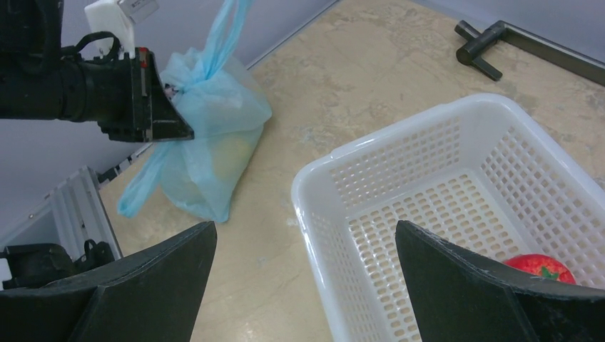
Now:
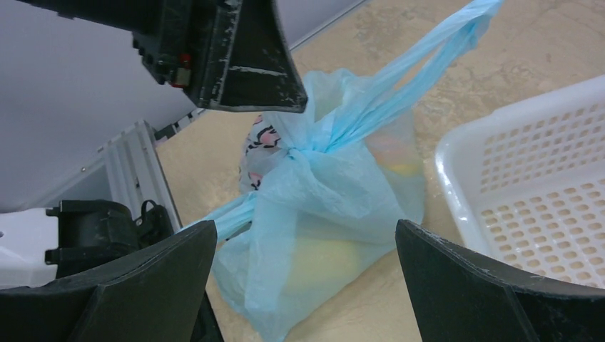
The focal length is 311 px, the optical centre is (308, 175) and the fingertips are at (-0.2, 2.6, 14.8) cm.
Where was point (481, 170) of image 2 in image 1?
[337, 192]
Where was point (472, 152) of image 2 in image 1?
[322, 182]
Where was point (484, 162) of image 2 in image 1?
[336, 186]
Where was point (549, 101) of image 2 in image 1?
[378, 137]
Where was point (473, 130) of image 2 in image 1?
[315, 168]
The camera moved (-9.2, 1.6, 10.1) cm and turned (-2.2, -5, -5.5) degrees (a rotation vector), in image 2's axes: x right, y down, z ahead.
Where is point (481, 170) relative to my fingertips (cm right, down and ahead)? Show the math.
Same point in image 1: (337, 192)
Lens distortion: small
Corrected for the turn = (337, 192) rotated by (2.2, 5, 5.5) degrees = (363, 184)
Parallax in x = 363 - 481 = -118 px
Pixels from centre = 363 - 308 = 55 px
Depth = (focal length * move right - pixels from centre * move ahead) / parallax = (311 * (-9.2) - 55 * 10.1) / (-118) = (-2861.2 - 555.5) / (-118) = -3416.7 / (-118) = 29.0 cm
Right of the camera: about 16.3 cm
Down from the camera: about -0.4 cm
From the fingertips = (right, down, depth) - fingertips = (16.3, -0.4, 29.0) - (-0.2, 2.6, 14.8) = (16.5, -3.0, 14.2) cm
Between the fingers? no
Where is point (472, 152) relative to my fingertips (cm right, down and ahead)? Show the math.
Same point in image 1: (322, 182)
Lens distortion: small
Corrected for the turn = (322, 182) rotated by (2.2, 5, 5.5) degrees = (349, 173)
Parallax in x = 349 - 472 = -123 px
Pixels from centre = 349 - 308 = 41 px
Depth = (focal length * move right - pixels from centre * move ahead) / parallax = (311 * (-9.2) - 41 * 10.1) / (-123) = (-2861.2 - 414.1) / (-123) = -3275.3 / (-123) = 26.6 cm
Right of the camera: about 14.2 cm
Down from the camera: about -1.9 cm
From the fingertips = (right, down, depth) - fingertips = (14.2, -1.9, 26.6) - (-0.2, 2.6, 14.8) = (14.4, -4.5, 11.8) cm
Between the fingers? no
